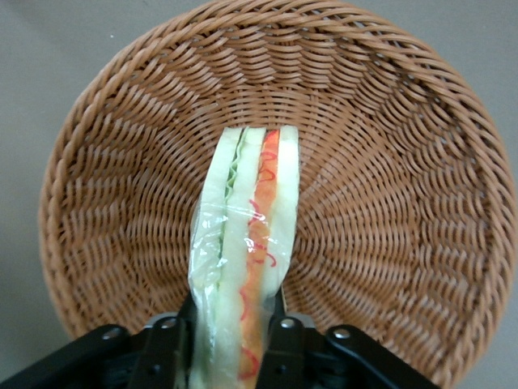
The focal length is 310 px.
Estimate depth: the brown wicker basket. 22.8 cm
